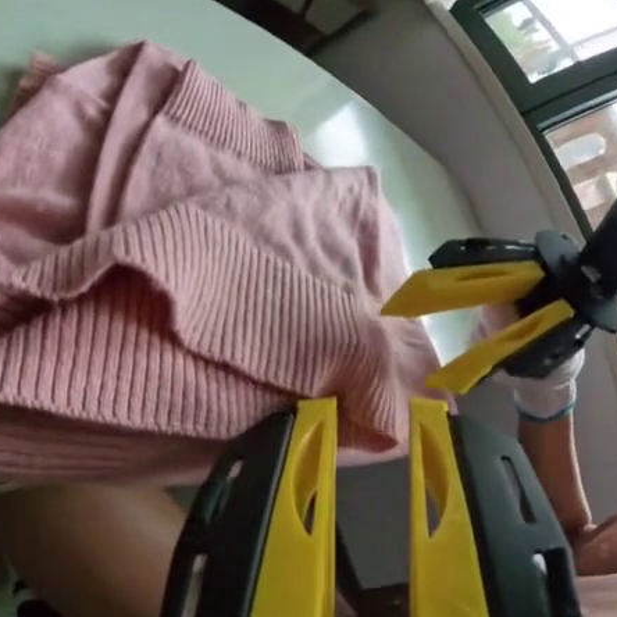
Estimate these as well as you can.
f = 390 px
**Question:** What's the depth to point x=295, y=545 in cm?
**Answer:** 6.8

**Question:** I want the one farther from the camera, point x=181, y=582 or point x=393, y=146.
**Answer:** point x=393, y=146

**Question:** Check whether the distance from the camera to point x=464, y=113 is below 56 cm.
**Answer:** no

**Question:** Give me the depth of point x=136, y=131. Measure in cm.
**Answer:** 20.0

